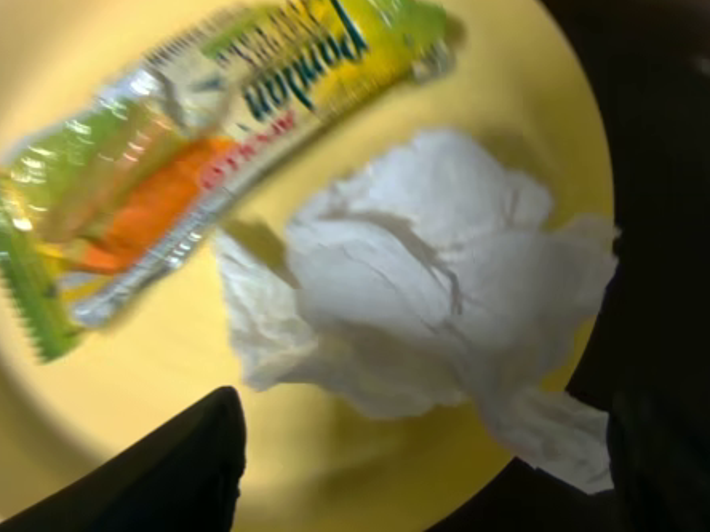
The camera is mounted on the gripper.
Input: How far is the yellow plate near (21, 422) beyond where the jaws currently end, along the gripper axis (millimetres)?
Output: About 26 mm
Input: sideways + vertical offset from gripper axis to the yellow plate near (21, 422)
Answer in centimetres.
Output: Left by 9.9 cm; down by 2.3 cm
